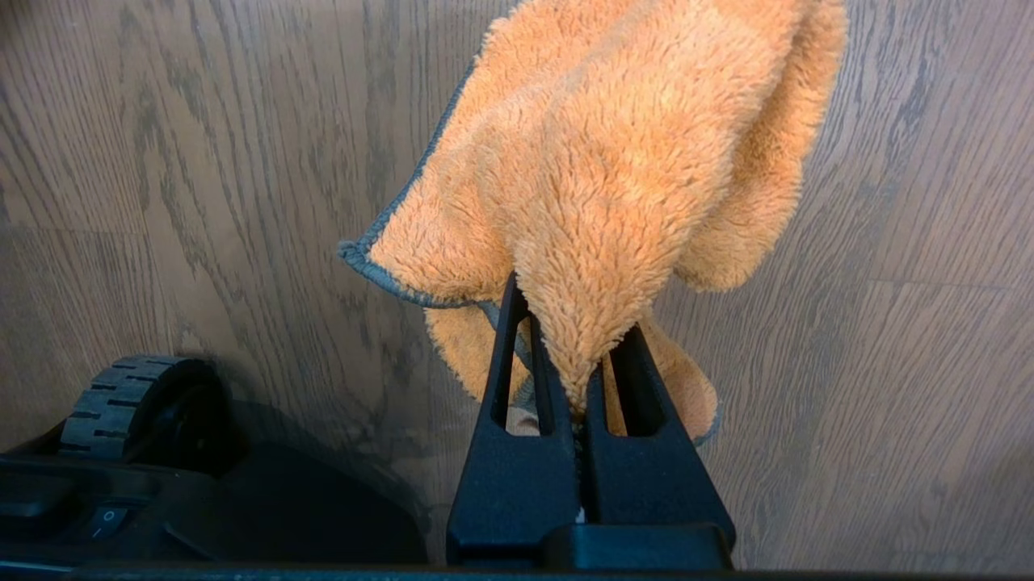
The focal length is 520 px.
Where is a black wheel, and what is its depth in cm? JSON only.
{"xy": [127, 410], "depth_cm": 39.7}
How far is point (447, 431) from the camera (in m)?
0.520
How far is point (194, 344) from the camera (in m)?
0.497
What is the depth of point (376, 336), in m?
0.486
